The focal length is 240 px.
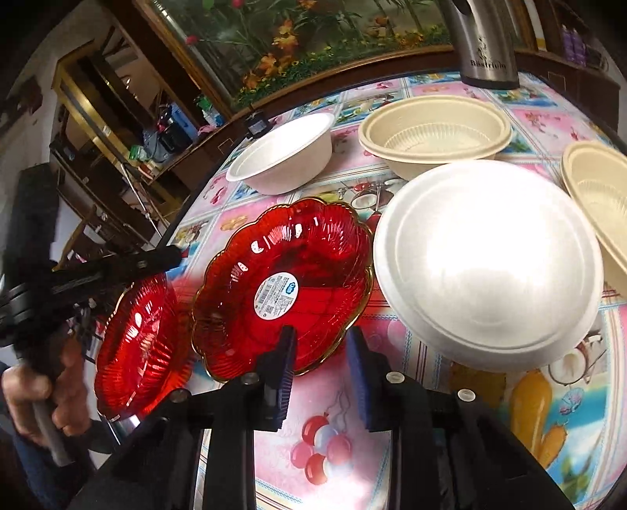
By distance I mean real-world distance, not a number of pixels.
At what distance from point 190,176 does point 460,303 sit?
1846 mm

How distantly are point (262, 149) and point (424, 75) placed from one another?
41.9 cm

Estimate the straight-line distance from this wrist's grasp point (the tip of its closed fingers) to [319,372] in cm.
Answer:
3.3

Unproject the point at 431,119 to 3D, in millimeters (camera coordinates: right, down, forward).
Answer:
(125, -170, 212)

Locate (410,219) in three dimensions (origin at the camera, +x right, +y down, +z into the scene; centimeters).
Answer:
(5.4, -3.0, 13.5)

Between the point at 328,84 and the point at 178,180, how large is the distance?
1588mm

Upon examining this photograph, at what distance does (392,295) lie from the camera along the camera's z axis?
0.346ft

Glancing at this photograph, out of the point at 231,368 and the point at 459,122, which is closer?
the point at 231,368

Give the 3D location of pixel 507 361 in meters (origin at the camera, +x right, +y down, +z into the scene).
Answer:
(0.072, 0.035, 0.066)

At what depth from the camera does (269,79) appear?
1012 millimetres

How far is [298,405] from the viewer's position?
0.137 m

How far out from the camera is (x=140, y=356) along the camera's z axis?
0.796 ft

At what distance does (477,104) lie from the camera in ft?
0.531

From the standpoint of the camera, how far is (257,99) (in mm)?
1118

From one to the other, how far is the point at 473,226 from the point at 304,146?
165mm

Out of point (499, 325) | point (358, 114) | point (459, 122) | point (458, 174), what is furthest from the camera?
point (358, 114)

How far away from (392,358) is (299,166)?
20.1cm

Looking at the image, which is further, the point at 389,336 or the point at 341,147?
the point at 341,147

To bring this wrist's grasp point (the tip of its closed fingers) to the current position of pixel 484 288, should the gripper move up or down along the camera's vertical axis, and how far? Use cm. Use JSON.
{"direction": "up", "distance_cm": 2.5}

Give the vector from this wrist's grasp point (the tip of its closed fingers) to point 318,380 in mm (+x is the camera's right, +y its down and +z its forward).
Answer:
(-2, 33, 13)

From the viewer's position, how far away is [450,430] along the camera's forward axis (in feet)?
0.176

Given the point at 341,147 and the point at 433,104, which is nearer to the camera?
the point at 433,104

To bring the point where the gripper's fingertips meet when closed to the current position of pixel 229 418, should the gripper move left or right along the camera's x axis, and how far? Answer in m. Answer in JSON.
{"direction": "left", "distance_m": 0.027}

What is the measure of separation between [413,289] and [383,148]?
0.116m

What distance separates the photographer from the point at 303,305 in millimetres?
178

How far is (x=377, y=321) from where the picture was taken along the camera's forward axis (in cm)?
14.8

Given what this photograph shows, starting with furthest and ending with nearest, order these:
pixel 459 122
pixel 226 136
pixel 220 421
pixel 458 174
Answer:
1. pixel 226 136
2. pixel 459 122
3. pixel 458 174
4. pixel 220 421
